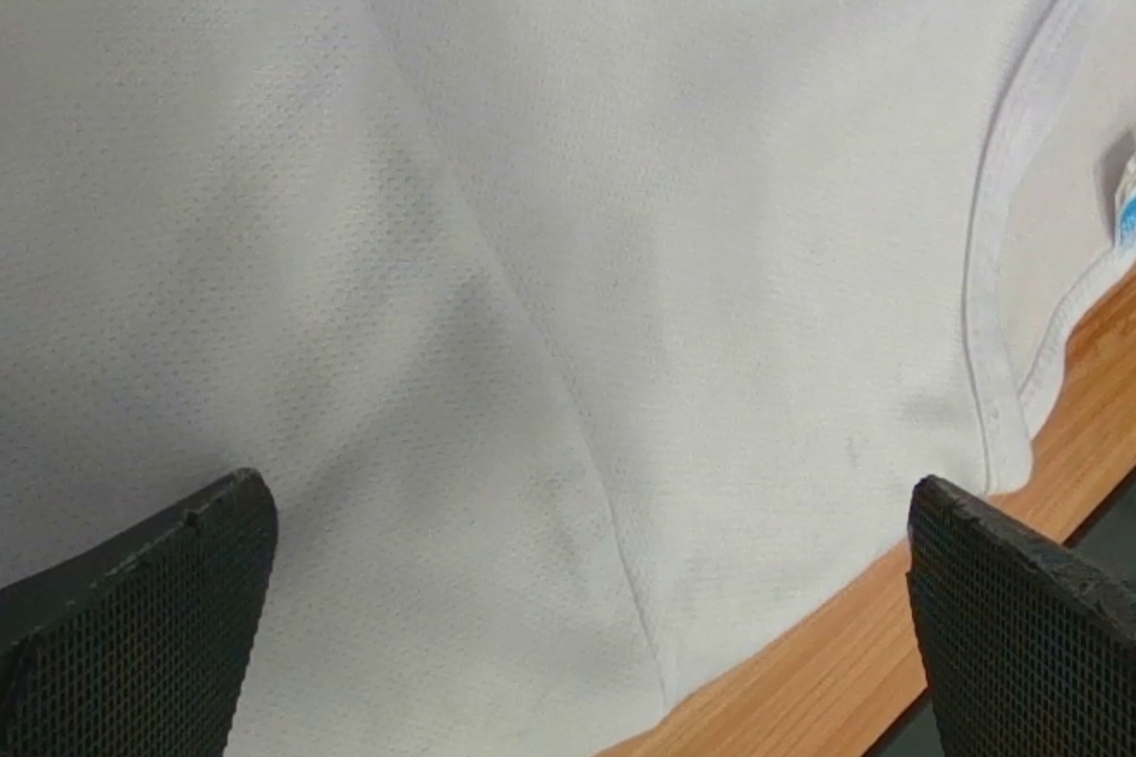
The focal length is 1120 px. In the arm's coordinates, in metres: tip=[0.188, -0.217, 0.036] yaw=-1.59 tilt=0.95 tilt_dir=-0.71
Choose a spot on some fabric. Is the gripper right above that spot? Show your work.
Fabric: at (485, 128)
Spot straight below the gripper: (449, 458)
Gap right in the picture ≈ 0.006 m
Gap up in the picture ≈ 0.049 m
Picture right, in the arm's axes = (cos(yaw), sin(yaw)) = (cos(-1.59), sin(-1.59)) = (-0.019, -1.000)
Picture up, in the arm's axes = (-sin(yaw), cos(yaw)) = (1.000, -0.019)
Move = gap right × picture right + gap up × picture up = 0.006 × (-0.019, -1.000) + 0.049 × (1.000, -0.019) = (0.049, -0.007) m
Goal = tip + move = (0.188, -0.217) + (0.049, -0.007) = (0.237, -0.224) m
Distance to move = √(0.049² + (-0.007)²) = 0.049 m
Lined up (within 0.02 m)? 0.049 ≥ 0.02, so no
